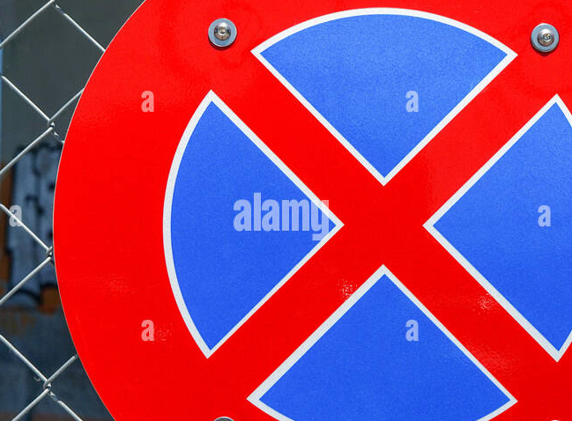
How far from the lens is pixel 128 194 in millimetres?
1240

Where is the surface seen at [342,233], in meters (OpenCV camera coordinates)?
(0.08, 0.03, 1.22)

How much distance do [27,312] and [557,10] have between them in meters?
7.17

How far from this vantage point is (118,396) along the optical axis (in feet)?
4.05

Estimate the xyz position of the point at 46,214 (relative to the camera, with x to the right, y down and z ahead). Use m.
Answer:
(-2.28, 0.04, 8.51)

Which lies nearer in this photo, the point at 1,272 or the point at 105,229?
the point at 105,229

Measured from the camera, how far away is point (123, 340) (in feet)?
4.05

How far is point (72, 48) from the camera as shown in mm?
5783

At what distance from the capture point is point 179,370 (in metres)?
1.23

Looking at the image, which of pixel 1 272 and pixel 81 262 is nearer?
pixel 81 262

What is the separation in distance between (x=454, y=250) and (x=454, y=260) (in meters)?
0.01

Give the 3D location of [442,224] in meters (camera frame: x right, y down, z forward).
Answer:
(0.21, 0.02, 1.22)

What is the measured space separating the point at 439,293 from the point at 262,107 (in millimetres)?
351

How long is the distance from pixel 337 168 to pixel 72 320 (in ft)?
1.38

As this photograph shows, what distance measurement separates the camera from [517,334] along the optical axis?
1.22m

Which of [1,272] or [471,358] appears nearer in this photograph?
[471,358]

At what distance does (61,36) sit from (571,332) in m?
5.46

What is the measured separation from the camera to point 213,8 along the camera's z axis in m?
1.27

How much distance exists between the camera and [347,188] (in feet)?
3.99

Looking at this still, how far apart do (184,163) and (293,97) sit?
0.18 m

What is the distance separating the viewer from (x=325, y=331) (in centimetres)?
122
